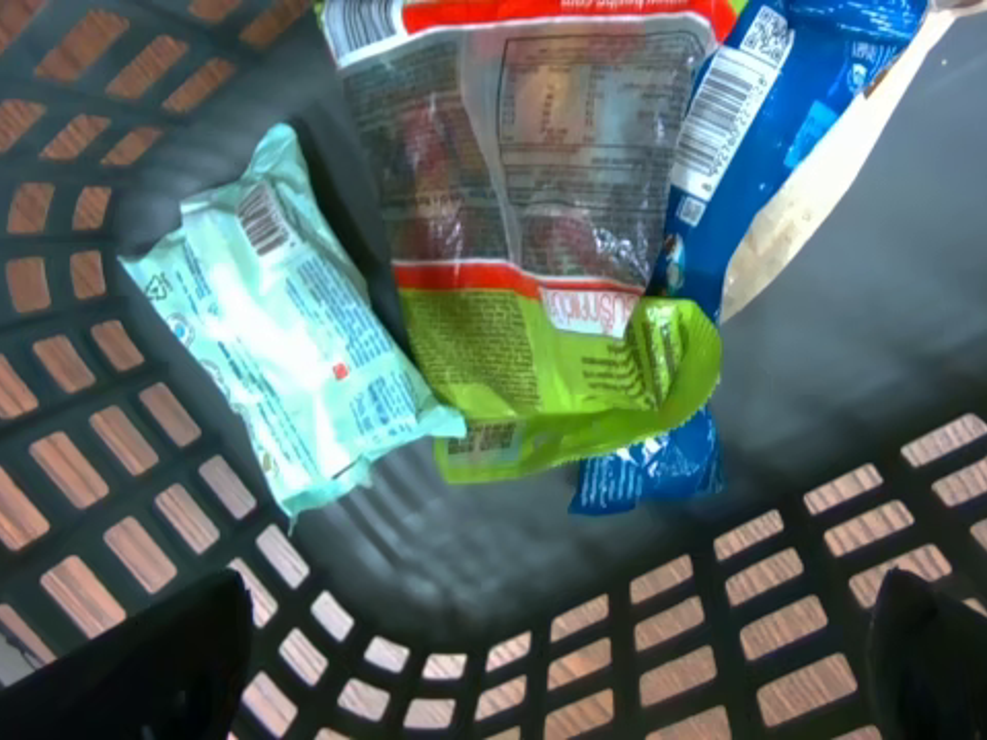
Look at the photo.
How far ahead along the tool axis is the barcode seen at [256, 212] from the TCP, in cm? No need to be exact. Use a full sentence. In the pointing direction, the distance still to close between the jaws and the barcode seen at [256, 212] is 16 centimeters.
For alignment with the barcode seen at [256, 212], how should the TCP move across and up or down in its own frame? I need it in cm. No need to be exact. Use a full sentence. The sideways and vertical offset from the gripper's axis to the barcode seen at [256, 212] is 10 centimeters left and 2 centimeters up.
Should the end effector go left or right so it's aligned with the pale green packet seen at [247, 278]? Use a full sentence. Relative to the end effector, the pale green packet seen at [247, 278] falls on the left.
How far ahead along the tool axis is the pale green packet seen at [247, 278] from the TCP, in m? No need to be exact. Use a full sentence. The remaining forward travel before the fingers are even with the pale green packet seen at [247, 278] is 0.15 meters.
